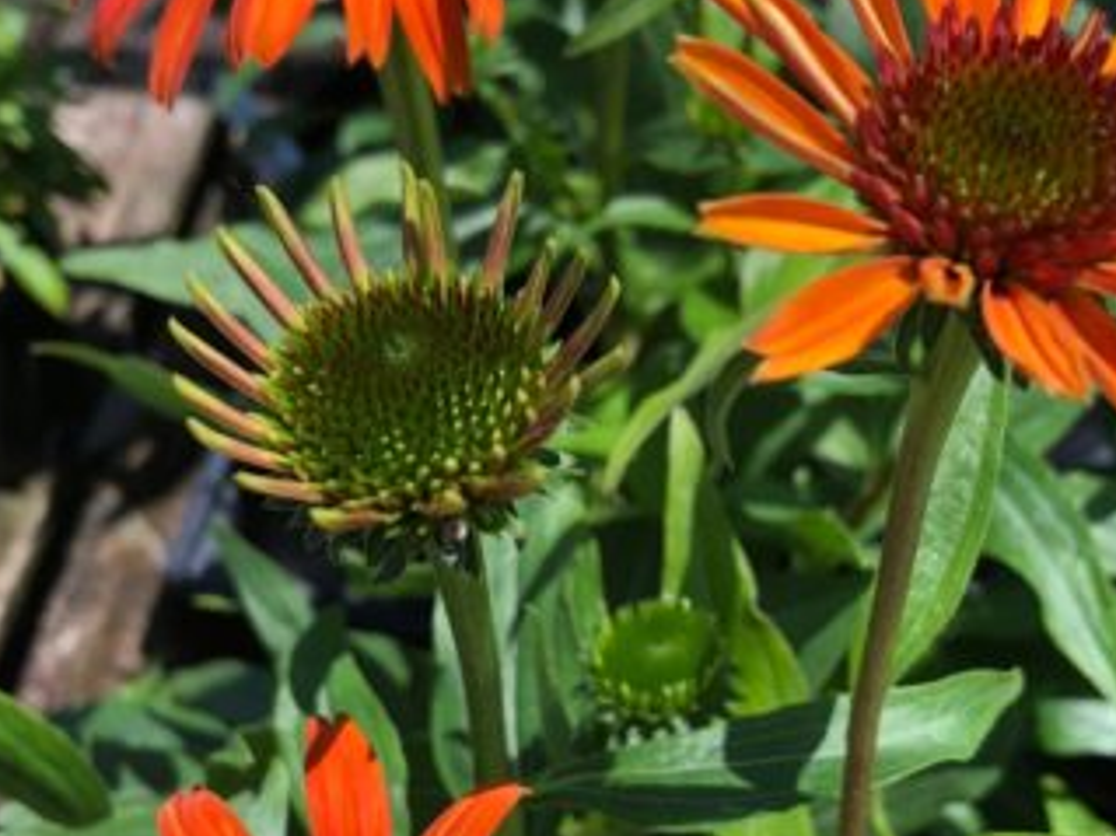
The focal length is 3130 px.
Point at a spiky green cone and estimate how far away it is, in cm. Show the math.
Location: (393, 379)
Edge pixels: (180, 390), (613, 365)
Apparent span = √((613 − 180)² + (390 − 365)²) = 434 px
Actual span ≈ 4.7 cm
Distance = focal length × actual span / apparent span = 3130 × 4.7 / 434 = 33.9 cm
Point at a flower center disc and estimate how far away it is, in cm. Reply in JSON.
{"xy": [1009, 148], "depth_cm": 30.8}
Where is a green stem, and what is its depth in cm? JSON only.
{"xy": [900, 575], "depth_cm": 32.9}
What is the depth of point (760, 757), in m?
0.374
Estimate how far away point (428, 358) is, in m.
0.337
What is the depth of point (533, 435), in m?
0.333
